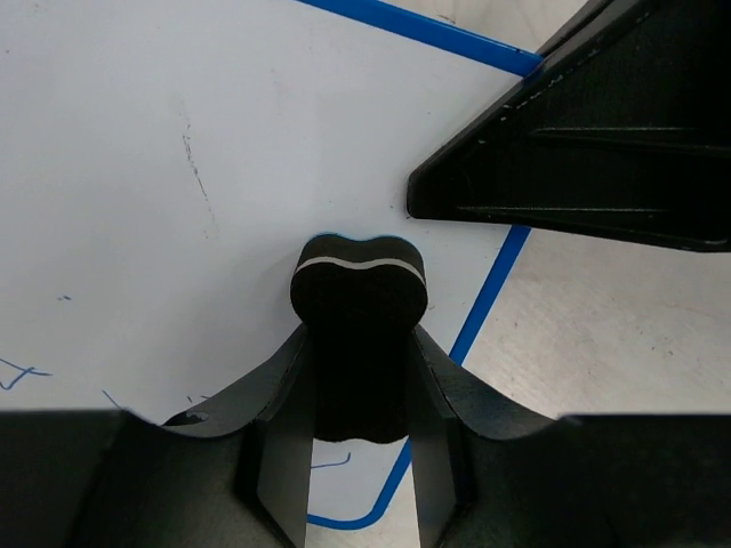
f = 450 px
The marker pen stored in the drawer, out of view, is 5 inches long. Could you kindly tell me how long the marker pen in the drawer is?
It is 5 inches long.

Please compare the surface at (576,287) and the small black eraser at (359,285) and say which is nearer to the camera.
The nearer one is the small black eraser at (359,285).

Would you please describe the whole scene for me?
A black gripper is reaching down around a dark object with rounded, bone-like ends, which is over a white board with a blue border. The board has a few blue pen marks and some dark smudges, and it rests on a pale, speckled surface. Another black, ribbed part juts in from the upper right.

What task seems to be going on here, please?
The gripper seems to be grasping or holding an eraser over a whiteboard, perhaps to wipe off the marks.

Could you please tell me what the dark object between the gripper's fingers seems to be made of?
It seems to be made of a soft, foam- or felt-like material, with a thin pale layer near the top.

